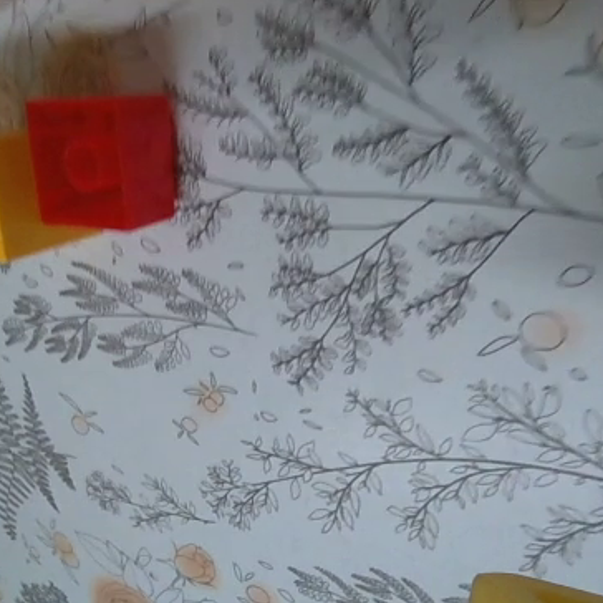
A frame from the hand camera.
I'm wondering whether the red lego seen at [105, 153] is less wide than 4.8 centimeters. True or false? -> true
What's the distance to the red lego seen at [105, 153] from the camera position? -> Roughly 15.8 centimeters from the viewpoint.
